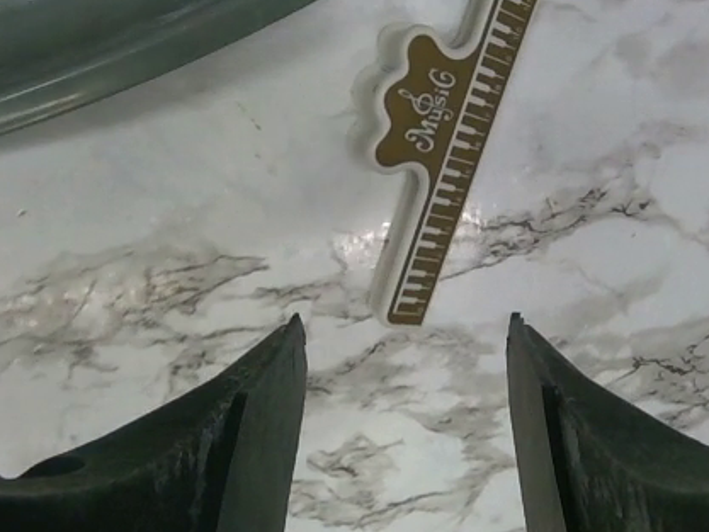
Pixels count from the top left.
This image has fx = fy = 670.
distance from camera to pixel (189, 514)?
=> 3.3 in
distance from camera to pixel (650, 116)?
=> 9.0 in
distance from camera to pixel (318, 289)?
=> 9.3 in
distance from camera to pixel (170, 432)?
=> 3.6 in
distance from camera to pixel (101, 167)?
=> 8.4 in
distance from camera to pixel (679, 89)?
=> 8.9 in
